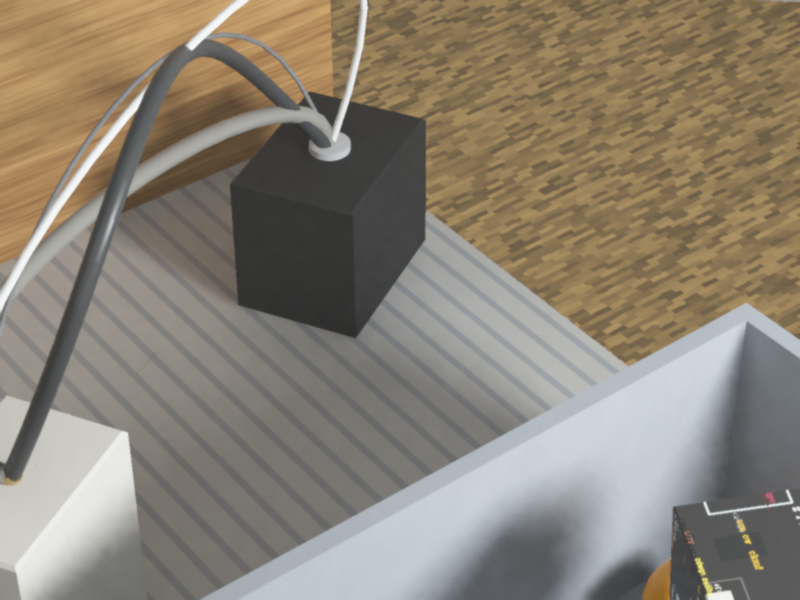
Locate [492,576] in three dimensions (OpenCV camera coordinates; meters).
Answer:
(0.049, 0.147, 1.098)

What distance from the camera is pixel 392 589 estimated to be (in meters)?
1.05

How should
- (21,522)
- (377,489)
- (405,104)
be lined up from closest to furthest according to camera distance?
(21,522) < (377,489) < (405,104)

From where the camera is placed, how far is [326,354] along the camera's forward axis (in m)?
1.37

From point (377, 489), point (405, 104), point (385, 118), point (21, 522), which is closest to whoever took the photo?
point (21, 522)

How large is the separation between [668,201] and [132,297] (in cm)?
174.5

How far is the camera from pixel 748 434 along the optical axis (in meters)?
1.17

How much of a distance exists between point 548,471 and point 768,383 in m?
0.14

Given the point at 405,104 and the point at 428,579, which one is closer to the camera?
the point at 428,579

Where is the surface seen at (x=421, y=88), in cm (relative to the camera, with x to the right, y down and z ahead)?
(3.4, -33.6, 329.3)

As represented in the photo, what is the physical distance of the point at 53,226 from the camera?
4.779 ft

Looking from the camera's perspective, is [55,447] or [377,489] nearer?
[55,447]

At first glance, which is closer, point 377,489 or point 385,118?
point 377,489

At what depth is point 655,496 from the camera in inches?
45.75

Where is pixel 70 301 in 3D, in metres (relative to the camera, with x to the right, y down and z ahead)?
(-0.155, 0.001, 0.976)

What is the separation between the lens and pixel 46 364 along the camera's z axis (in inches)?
39.22

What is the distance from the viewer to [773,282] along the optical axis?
290.5 cm

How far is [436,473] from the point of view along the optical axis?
1035 mm

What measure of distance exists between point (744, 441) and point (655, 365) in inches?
4.15

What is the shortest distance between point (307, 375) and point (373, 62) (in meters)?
2.05

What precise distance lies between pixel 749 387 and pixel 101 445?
1.171ft

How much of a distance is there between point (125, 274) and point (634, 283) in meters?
1.56

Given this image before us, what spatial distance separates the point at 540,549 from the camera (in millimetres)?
1115
